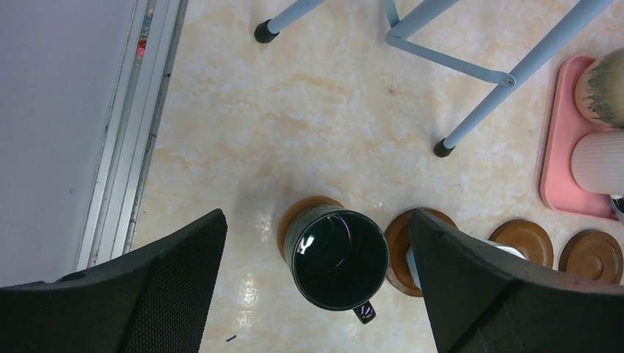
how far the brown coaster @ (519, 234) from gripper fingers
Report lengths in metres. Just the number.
0.389
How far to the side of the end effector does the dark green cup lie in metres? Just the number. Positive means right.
0.019
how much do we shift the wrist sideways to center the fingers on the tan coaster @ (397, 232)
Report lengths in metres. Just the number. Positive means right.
0.095
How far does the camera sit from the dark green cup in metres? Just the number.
0.357
